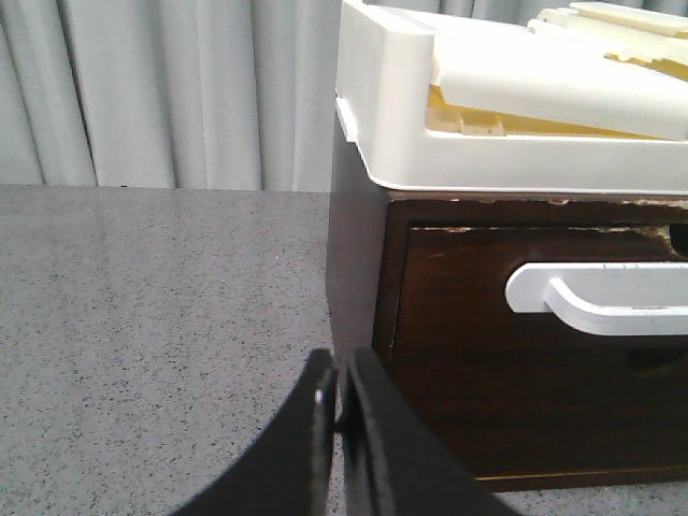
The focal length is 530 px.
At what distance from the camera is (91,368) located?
0.435 meters

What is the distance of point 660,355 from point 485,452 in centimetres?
11.9

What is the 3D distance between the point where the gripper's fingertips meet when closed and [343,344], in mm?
301

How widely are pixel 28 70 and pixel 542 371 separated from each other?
0.694 m

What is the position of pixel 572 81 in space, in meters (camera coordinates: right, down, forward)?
(0.107, -0.073, 0.250)

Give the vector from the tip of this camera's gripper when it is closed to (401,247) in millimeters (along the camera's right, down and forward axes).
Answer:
(29, -27, 147)

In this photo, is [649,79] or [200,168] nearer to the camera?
[649,79]

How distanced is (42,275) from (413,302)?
44.0cm

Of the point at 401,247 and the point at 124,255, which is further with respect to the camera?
the point at 124,255

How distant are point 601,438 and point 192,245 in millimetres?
460

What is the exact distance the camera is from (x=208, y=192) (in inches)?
29.96

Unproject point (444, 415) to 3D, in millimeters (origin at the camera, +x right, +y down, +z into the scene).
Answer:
(60, 107, 318)

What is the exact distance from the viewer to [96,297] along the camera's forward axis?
0.522 m

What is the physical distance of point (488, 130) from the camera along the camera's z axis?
0.852 ft

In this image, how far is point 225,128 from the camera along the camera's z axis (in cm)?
73.5

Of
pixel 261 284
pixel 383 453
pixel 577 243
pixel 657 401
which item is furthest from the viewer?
pixel 261 284

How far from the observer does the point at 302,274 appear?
58.4 centimetres

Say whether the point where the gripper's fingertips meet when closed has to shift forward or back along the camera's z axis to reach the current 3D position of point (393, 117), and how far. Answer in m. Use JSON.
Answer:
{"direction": "forward", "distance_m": 0.133}

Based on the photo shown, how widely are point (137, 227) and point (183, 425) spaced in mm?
333

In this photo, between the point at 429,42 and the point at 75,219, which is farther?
the point at 75,219

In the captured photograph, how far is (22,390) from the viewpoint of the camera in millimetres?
409

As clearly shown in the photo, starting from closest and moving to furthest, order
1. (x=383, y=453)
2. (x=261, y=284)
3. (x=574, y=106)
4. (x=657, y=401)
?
1. (x=383, y=453)
2. (x=574, y=106)
3. (x=657, y=401)
4. (x=261, y=284)

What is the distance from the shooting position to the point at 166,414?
397 mm

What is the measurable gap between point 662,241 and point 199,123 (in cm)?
60.6

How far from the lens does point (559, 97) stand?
250 millimetres

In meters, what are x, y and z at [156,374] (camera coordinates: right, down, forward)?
(-0.153, 0.112, 0.434)

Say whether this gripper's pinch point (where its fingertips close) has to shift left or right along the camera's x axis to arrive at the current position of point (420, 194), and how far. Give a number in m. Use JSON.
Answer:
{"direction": "right", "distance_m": 0.038}
